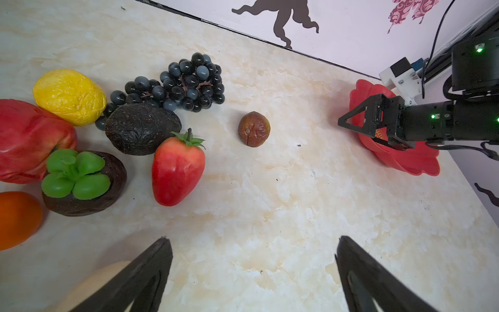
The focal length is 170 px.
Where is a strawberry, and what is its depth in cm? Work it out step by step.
Pixel: (176, 170)
Edges: (152, 167), (204, 167)
Size in pixels = 204 - 152 = 52 px
True size: about 5.7 cm
Depth = focal length * true size / size in pixels = 170 * 5.7 / 52 = 18.6 cm
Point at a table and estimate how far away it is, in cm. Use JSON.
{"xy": [269, 202], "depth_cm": 26.0}
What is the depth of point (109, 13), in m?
0.316
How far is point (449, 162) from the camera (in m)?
0.516
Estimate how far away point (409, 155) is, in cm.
41.8
